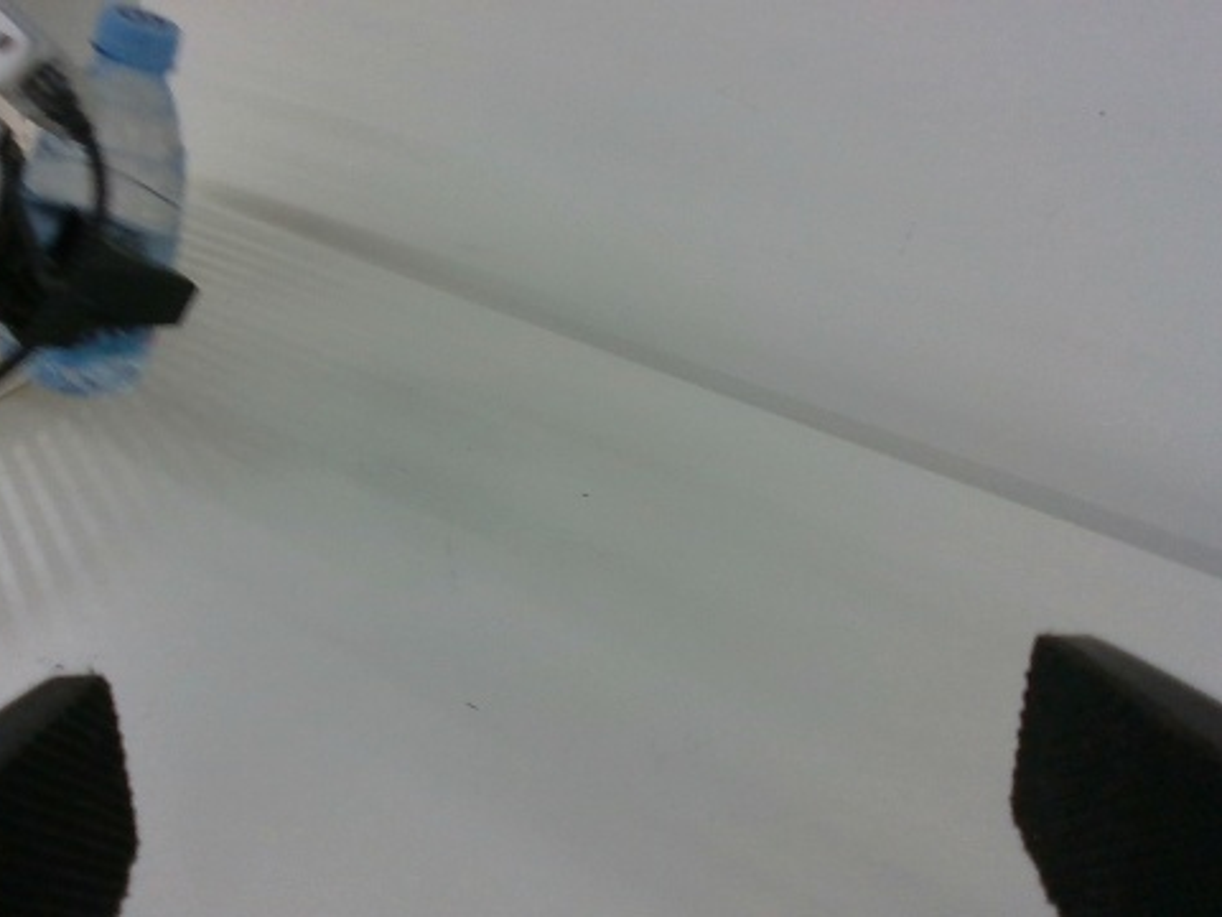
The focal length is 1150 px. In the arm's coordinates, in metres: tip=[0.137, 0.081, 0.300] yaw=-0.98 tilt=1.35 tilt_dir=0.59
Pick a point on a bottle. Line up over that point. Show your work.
Bottle: pixel (136, 128)
Spot straight below the gripper: below the image
Gap right in the image ≈ -0.159 m
Gap up in the image ≈ 0.359 m
Image right, in the arm's axes = (cos(yaw), sin(yaw)) = (cos(-0.98), sin(-0.98)) = (0.557, -0.830)
Image up, in the arm's axes = (-sin(yaw), cos(yaw)) = (0.830, 0.557)
Move = gap right · image right + gap up · image up = -0.159 · (0.557, -0.830) + 0.359 · (0.830, 0.557) = (0.209, 0.332) m
New position = tip + move = (0.137, 0.081) + (0.209, 0.332) = (0.346, 0.413) m
Length of the move = √(0.209² + 0.332²) = 0.392 m
Lined up before the move (within 0.02 m)? 0.392 ≥ 0.02, so no
